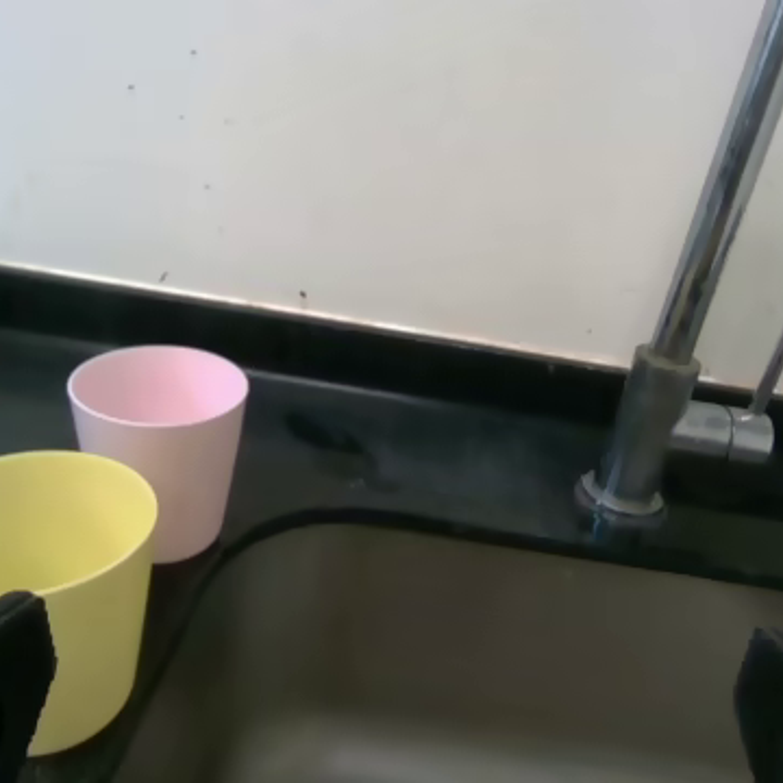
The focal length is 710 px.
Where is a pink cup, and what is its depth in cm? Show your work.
Location: (159, 394)
Endpoints: (157, 346), (157, 562)
Span in pixels = 562 - 346 = 216 px
Real span ≈ 10.1 cm
Distance = focal length * real span / span in pixels = 710 * 10.1 / 216 = 33.2 cm
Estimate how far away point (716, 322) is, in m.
0.488
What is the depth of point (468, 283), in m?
0.485
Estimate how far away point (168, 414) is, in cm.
34.8
